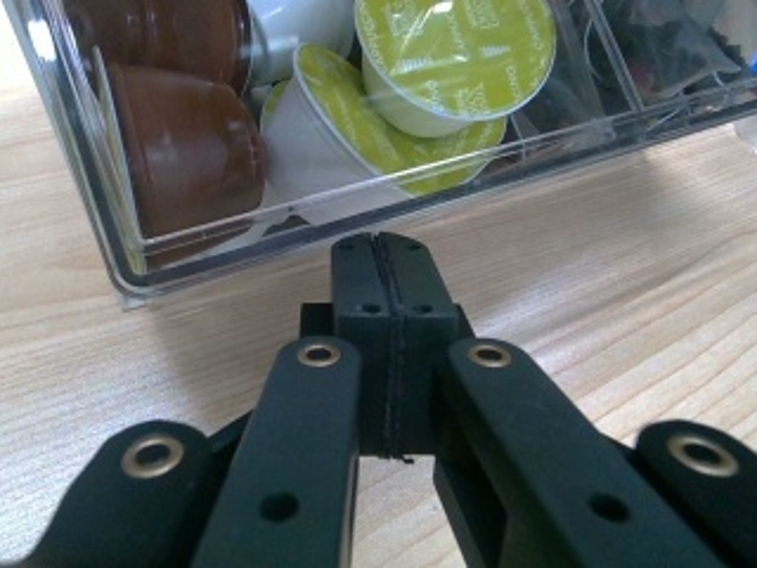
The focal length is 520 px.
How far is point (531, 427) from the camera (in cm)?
6.3
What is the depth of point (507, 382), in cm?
7.2
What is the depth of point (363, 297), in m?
0.09
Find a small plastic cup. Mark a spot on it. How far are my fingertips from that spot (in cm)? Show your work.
Where the fingertips would meet: at (363, 261), depth ≈ 10.8 cm
Small plastic cup: at (457, 53), depth ≈ 12.8 cm
Ahead = object depth − fingertip depth = 12.8 − 10.8 = 2.0 cm
Right of the fingertips ≈ 2.4 cm
Down from the fingertips ≈ -5.3 cm
Total distance = √(ahead² + right² + down²) = √(2.0² + 2.4² + (-5.3)²) = 6.2 cm
